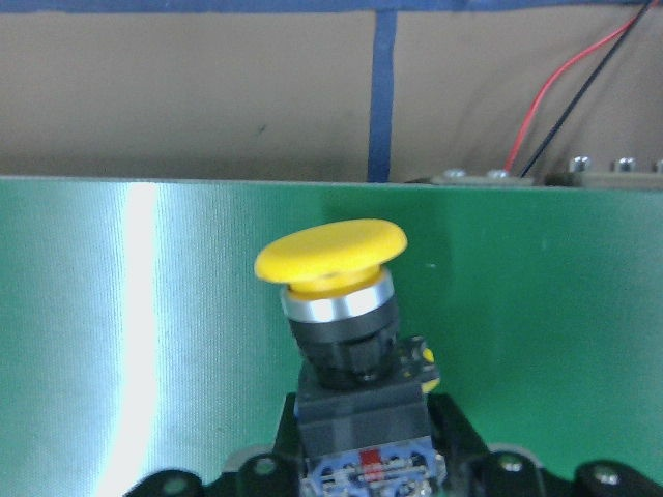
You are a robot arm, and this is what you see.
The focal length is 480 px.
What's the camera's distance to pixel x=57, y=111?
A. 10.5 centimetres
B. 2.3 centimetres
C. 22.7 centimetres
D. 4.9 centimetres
C. 22.7 centimetres
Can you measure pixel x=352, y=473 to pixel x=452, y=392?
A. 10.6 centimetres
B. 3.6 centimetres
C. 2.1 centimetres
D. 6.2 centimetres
D. 6.2 centimetres
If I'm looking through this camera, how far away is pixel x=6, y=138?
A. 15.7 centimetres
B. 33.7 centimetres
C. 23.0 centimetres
C. 23.0 centimetres
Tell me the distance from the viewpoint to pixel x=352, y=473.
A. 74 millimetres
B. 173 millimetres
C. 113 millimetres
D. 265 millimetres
C. 113 millimetres
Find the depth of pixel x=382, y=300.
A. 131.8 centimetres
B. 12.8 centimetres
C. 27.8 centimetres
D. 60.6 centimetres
B. 12.8 centimetres
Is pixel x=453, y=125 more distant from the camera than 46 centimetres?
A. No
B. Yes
A. No
